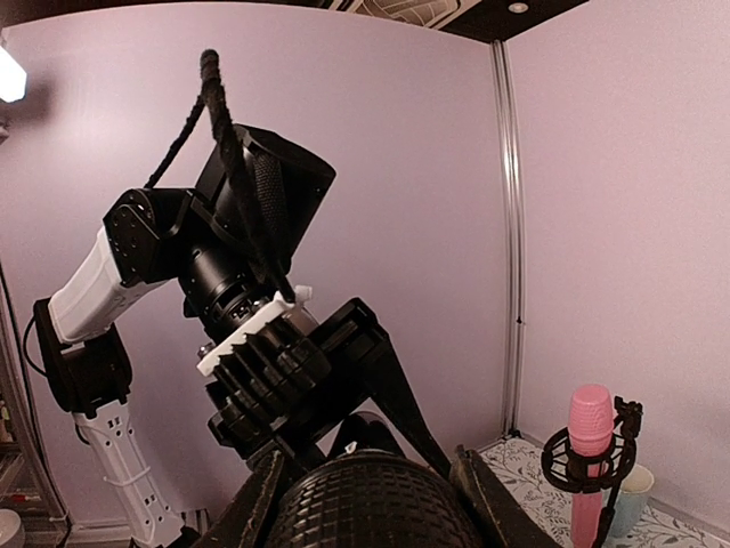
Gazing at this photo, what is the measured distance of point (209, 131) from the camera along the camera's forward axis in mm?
554

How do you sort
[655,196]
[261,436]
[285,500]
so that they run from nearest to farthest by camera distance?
[285,500] → [261,436] → [655,196]

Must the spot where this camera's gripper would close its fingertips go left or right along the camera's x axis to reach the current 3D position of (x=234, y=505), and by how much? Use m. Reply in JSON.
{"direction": "left", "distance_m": 0.029}

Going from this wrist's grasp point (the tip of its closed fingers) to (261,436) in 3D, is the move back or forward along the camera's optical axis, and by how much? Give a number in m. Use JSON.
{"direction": "forward", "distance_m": 0.075}

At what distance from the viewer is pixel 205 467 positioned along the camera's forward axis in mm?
608

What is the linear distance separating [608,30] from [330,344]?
0.742 meters

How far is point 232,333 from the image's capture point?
0.654 feet

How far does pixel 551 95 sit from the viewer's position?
0.682m

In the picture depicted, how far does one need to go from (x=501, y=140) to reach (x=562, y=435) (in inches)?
26.09

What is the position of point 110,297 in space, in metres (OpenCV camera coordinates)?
(-0.212, 0.021, 0.274)

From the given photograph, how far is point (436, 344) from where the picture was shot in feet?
2.583

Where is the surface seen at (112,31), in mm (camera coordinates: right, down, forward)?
(-425, -402, 467)

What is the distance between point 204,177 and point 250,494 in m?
0.195

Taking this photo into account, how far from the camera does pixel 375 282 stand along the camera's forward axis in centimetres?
71.6

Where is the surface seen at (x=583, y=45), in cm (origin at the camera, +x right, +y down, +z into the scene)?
(41.8, -43.6, 57.9)

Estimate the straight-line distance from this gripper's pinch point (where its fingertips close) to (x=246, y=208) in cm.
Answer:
14.1

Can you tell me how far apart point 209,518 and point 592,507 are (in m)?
0.660

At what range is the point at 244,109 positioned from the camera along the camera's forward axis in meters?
0.585

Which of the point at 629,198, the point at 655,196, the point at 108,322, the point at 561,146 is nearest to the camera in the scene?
the point at 108,322

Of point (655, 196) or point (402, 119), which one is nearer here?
point (655, 196)

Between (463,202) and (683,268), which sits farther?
(463,202)

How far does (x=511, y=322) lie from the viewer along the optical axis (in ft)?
2.810

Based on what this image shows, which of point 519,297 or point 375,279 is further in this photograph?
point 519,297

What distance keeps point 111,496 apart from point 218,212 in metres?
0.670

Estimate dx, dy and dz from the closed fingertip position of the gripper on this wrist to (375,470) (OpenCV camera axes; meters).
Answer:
(0.001, -0.008, -0.015)

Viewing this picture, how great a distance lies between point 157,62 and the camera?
51.1cm

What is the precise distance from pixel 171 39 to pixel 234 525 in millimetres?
697
